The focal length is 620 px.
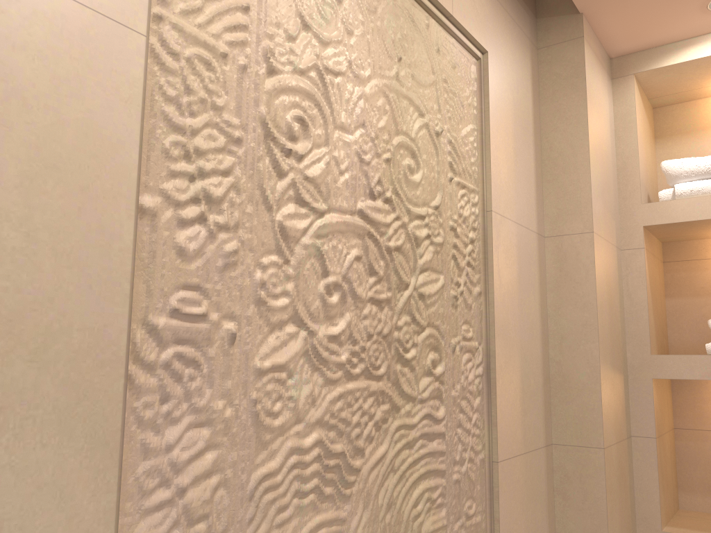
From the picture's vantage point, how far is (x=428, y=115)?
1.42 m

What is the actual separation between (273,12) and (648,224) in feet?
5.37

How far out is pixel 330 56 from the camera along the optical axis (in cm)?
112

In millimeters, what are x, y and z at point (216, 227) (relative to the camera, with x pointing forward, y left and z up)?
(860, 193, 55)

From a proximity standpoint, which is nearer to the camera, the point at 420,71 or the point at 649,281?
the point at 420,71

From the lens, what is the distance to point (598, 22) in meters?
2.04

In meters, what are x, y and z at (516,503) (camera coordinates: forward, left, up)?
(1.60, -0.42, -0.62)

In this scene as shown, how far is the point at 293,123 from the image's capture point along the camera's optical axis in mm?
1015

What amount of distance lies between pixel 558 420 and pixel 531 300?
383mm

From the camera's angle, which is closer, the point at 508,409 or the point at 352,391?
the point at 352,391

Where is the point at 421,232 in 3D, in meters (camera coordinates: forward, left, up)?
(1.35, -0.14, 0.08)

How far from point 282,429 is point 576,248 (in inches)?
50.6

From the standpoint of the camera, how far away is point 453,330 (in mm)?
1440

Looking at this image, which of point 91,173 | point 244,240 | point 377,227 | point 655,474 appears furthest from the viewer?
point 655,474

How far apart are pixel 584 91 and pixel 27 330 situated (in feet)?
5.93

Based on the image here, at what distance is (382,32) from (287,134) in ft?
1.37

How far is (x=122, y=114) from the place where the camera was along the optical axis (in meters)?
0.72

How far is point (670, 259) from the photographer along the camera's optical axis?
2.42 metres

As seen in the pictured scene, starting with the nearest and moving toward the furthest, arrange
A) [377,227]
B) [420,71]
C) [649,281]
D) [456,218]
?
[377,227]
[420,71]
[456,218]
[649,281]

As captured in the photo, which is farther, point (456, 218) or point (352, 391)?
point (456, 218)

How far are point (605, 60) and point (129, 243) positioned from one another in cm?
203

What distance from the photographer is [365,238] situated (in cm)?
117

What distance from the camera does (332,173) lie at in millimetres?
1098
